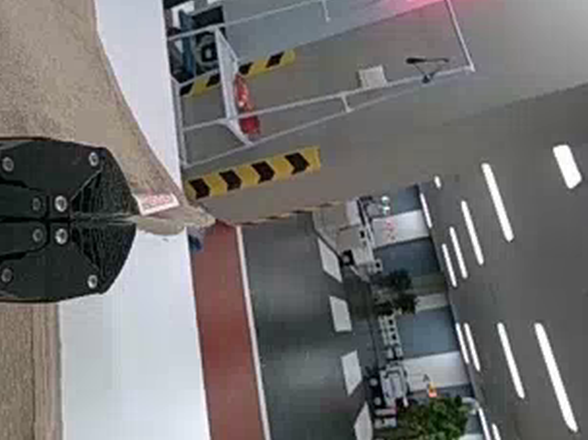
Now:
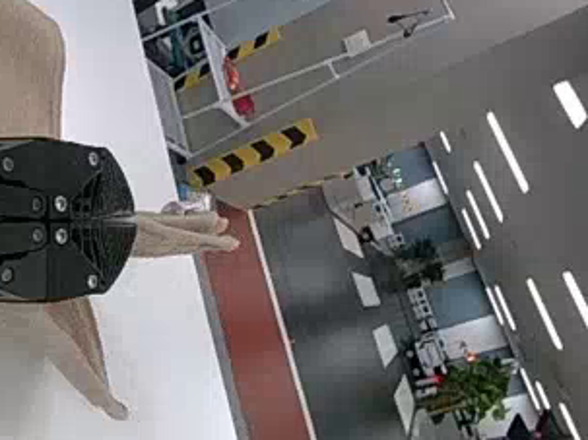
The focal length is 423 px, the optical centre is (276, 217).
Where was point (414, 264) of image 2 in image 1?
[388, 292]
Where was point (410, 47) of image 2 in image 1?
[426, 93]
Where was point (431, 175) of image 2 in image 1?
[417, 206]
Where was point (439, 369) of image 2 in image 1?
[401, 401]
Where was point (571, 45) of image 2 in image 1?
[581, 114]
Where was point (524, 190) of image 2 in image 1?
[509, 239]
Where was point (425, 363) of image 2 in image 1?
[388, 393]
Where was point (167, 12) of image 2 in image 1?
[184, 16]
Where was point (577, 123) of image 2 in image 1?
[571, 184]
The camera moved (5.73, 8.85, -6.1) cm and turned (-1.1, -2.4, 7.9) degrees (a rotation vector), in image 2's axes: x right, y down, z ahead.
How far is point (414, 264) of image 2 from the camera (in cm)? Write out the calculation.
Match in image 1: (388, 292)
Lens distortion: small
With the camera's turn undone = (388, 292) rotated by (1.1, 2.4, -7.9) degrees = (416, 267)
Disparity in y = 267 − 264 = 3 px, too small to triangulate
Depth by eye ≈ 1260.7 cm
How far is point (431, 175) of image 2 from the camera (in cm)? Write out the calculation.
Match in image 1: (417, 206)
Lens distortion: small
With the camera's turn undone = (417, 206) rotated by (1.1, 2.4, -7.9) degrees = (434, 177)
Disparity in x = 434 − 431 = 3 px, too small to triangulate
Depth by eye ≈ 1211.0 cm
